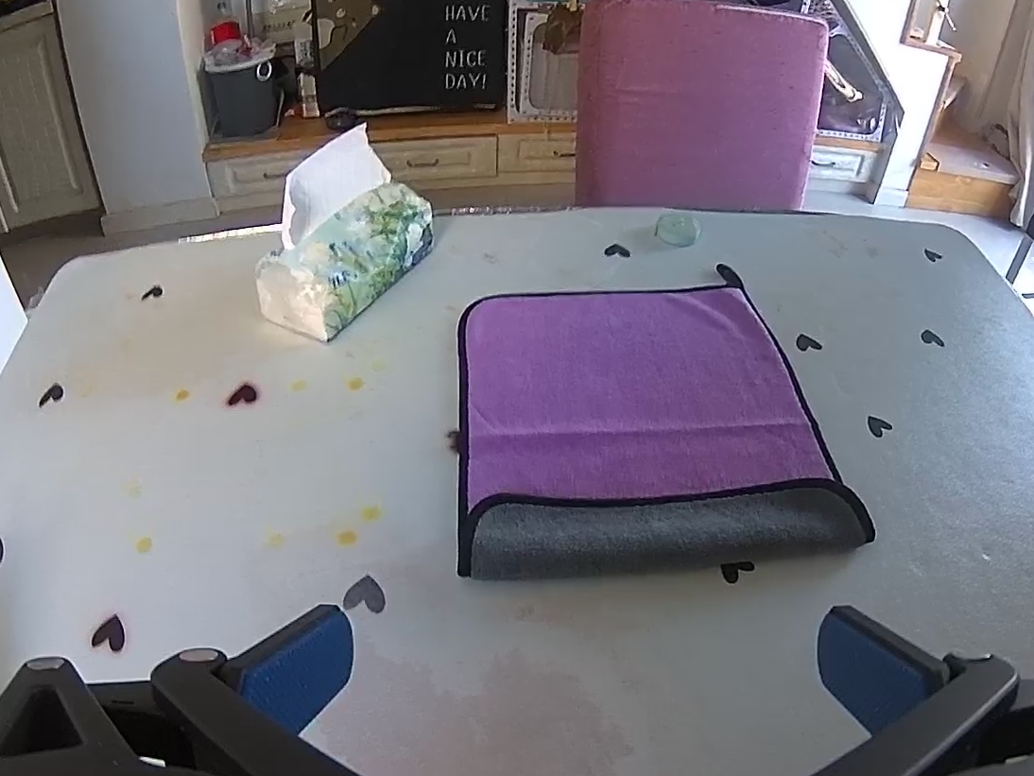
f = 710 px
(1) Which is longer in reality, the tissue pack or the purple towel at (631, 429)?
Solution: purple towel
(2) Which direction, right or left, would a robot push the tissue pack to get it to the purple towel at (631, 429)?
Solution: right
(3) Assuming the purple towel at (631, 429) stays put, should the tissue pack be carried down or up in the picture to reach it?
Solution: down
